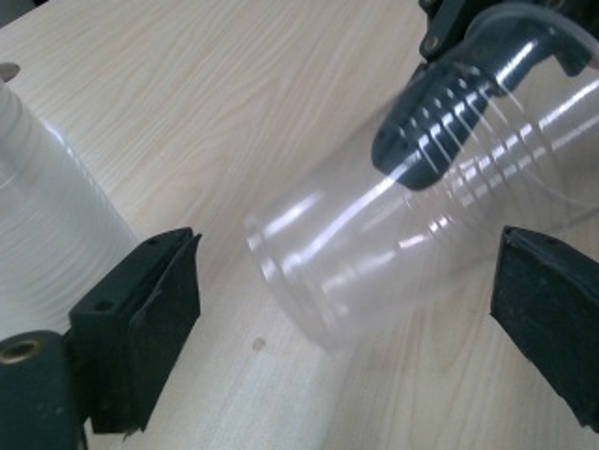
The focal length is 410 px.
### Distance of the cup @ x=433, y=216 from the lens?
123 mm.

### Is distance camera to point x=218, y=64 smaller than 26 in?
Yes.

